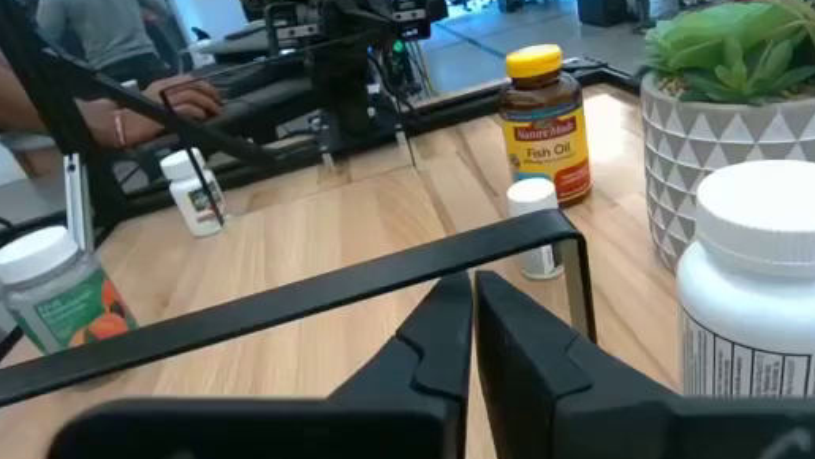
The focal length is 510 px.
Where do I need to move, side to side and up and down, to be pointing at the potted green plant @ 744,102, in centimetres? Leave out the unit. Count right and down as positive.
+15.4, -1.2

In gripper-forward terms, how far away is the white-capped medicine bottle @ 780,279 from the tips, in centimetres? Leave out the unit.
5.0

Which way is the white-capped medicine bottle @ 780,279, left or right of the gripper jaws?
right

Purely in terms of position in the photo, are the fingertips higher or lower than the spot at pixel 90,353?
higher

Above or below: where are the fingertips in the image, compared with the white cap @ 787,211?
below

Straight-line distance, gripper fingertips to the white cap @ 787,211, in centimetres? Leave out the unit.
12.2

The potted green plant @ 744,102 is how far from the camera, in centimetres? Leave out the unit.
26.4

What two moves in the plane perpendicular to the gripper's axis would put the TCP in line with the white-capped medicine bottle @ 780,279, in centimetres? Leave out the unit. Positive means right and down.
+10.4, +2.5

